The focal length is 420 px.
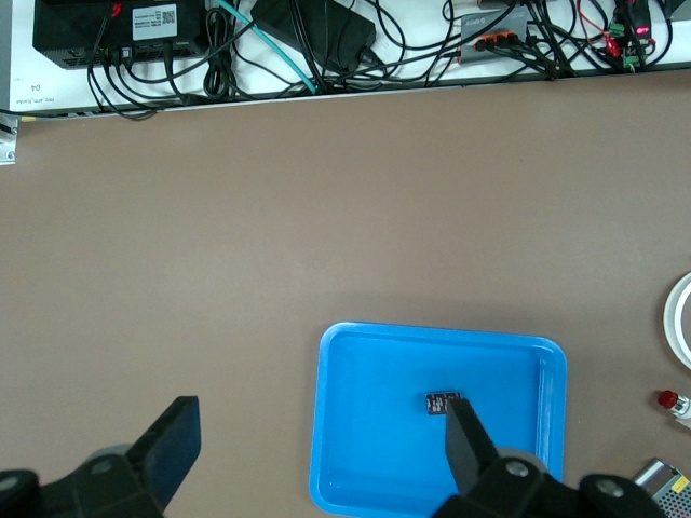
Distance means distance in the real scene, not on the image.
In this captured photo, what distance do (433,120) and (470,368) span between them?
0.368m

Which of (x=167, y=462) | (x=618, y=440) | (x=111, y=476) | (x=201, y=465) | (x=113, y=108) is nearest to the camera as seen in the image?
(x=111, y=476)

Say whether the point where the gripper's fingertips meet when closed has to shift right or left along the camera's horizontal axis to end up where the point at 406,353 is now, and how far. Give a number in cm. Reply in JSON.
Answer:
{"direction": "right", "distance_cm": 9.3}

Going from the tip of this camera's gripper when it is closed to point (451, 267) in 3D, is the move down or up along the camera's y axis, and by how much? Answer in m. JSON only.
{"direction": "up", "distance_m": 0.057}

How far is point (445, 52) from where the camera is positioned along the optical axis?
628 mm

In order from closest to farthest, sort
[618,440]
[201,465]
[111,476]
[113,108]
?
[111,476], [618,440], [201,465], [113,108]

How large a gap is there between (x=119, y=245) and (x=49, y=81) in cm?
31.0

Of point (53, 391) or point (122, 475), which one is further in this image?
point (53, 391)

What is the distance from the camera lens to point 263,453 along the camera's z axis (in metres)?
0.609

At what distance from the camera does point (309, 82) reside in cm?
64.2

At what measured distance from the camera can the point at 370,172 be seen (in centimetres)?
62.8

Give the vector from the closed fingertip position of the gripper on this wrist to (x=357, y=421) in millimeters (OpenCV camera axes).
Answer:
(23, 164, 434)

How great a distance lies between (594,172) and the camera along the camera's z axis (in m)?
0.598

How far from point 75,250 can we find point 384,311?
0.499m

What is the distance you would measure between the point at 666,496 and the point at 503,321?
11.28 inches

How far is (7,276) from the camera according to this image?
2.189 feet

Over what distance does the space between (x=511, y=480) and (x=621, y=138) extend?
0.653 meters

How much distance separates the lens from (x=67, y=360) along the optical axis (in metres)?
0.647

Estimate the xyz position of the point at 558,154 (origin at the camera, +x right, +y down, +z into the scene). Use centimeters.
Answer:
(30.5, -15.8, 60.4)

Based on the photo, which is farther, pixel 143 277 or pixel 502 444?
pixel 143 277

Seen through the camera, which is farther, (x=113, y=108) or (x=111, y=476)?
(x=113, y=108)

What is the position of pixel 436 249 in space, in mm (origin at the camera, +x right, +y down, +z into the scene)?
(128, -20, 610)

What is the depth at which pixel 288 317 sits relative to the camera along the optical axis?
62.2 centimetres

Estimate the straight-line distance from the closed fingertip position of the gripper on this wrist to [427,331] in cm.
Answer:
42.6

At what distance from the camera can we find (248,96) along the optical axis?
653 millimetres

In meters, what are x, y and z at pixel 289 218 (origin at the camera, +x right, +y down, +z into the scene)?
(-0.089, -0.068, 0.633)

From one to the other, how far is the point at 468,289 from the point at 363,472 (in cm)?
30.0
